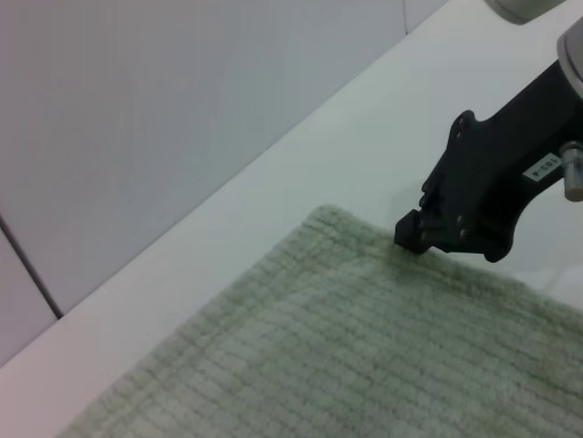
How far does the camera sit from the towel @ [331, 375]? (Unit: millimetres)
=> Its depth is about 356 millimetres.
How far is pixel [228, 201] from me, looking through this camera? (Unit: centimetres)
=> It's 49.9 centimetres away.
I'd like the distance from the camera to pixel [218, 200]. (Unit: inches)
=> Approximately 19.8 inches.
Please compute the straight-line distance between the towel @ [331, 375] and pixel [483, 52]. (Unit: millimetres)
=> Straight line: 342 millimetres.
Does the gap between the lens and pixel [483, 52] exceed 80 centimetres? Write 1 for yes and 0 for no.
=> 0
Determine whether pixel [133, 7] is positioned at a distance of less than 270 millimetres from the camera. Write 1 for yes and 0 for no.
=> 0
